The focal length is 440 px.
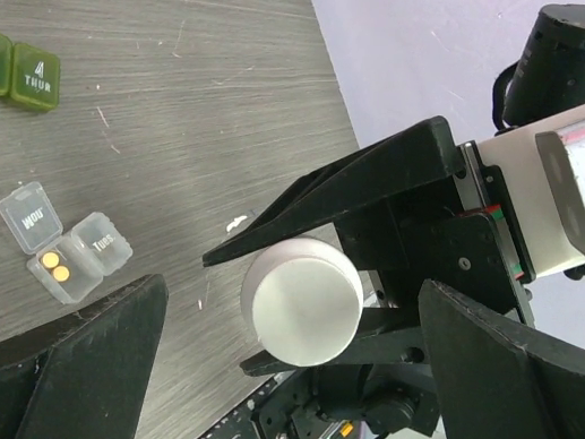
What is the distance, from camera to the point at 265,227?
0.195 metres

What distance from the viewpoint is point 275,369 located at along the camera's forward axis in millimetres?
206

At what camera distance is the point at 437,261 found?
192mm

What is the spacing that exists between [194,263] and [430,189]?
0.808 feet

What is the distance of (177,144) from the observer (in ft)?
1.310

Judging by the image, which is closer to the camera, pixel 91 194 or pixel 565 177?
pixel 565 177

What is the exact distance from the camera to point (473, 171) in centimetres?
17.3

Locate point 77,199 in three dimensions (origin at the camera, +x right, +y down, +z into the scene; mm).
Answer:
(-155, -14, 321)

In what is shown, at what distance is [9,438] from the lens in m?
0.067

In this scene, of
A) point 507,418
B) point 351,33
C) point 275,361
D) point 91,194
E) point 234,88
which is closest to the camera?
point 507,418

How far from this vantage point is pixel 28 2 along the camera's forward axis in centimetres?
32.7

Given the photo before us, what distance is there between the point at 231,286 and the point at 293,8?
389 millimetres

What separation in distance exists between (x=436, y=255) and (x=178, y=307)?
23.9 cm

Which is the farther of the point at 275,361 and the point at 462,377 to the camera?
the point at 275,361

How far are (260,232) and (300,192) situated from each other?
0.151 ft

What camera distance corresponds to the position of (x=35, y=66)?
29.5 cm

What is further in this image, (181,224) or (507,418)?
(181,224)

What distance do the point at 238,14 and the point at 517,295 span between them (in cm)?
44.9

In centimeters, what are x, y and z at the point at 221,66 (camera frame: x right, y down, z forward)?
(-7.4, -15.8, 46.5)

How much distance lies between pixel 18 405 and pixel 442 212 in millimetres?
166

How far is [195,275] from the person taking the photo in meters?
0.382

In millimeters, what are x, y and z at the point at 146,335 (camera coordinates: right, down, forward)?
(-43, 34, 129)

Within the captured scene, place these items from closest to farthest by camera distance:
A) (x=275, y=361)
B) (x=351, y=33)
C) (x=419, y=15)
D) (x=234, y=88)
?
(x=275, y=361)
(x=234, y=88)
(x=419, y=15)
(x=351, y=33)
